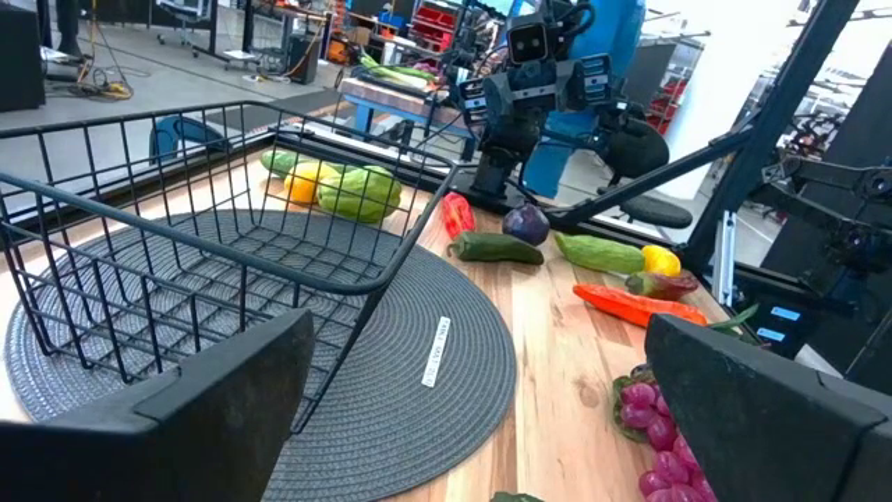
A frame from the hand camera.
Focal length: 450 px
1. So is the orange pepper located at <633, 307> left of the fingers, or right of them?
For alignment with the orange pepper located at <633, 307>, the direction of travel is right.
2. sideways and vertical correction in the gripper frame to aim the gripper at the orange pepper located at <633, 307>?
The alignment correction needed for the orange pepper located at <633, 307> in the tool frame is 19.5 cm to the right and 17.2 cm down.
